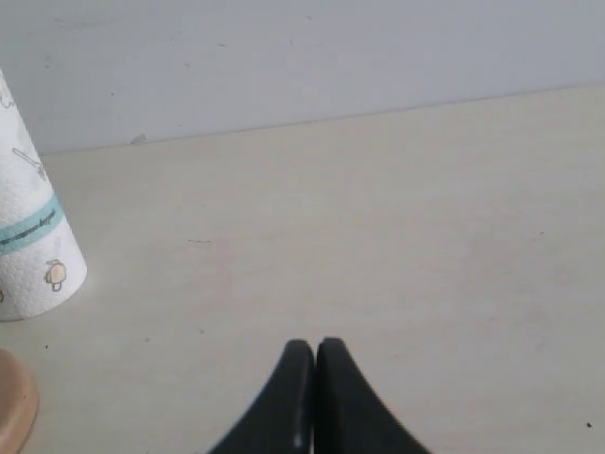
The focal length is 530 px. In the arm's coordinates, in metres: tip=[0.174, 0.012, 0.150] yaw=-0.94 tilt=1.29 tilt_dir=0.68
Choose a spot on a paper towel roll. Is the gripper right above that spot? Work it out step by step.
Paper towel roll: at (30, 260)
Where the gripper would land: below the image
Error right in the image ≈ -0.232 m
Error up in the image ≈ 0.234 m
Image right, in the arm's axes = (cos(yaw), sin(yaw)) = (cos(-0.94), sin(-0.94)) = (0.590, -0.808)
Image up, in the arm's axes = (-sin(yaw), cos(yaw)) = (0.808, 0.590)
Move = error right · image right + error up · image up = -0.232 · (0.590, -0.808) + 0.234 · (0.808, 0.590) = (0.052, 0.326) m
New position = tip + move = (0.174, 0.012) + (0.052, 0.326) = (0.226, 0.338) m
Length of the move = √(0.052² + 0.326²) = 0.330 m
Lined up (within 0.02 m)? 0.330 ≥ 0.02, so no
